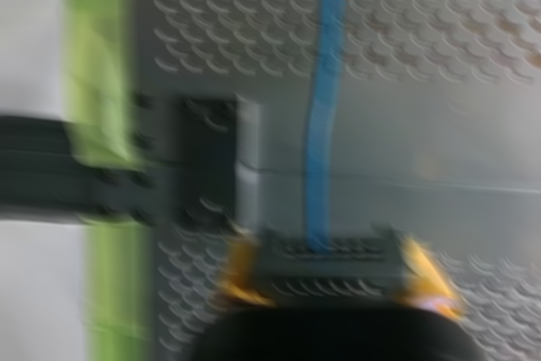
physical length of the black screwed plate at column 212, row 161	3.8 inches
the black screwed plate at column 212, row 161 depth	13.0 inches
